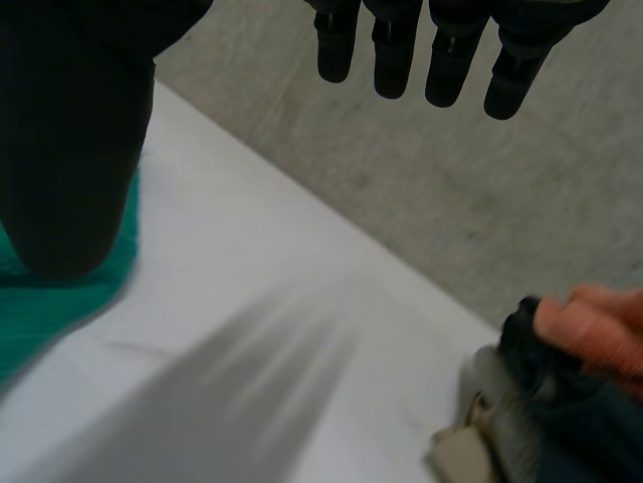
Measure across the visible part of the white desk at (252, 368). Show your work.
True size ~ 24.4 cm
Opposite edges: (118, 301), (425, 455)
Size in the image = sqrt((425 - 118)**2 + (455 - 301)**2) = 343 px
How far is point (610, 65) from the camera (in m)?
0.54
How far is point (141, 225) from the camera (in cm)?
33.2
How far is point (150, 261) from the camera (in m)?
0.30
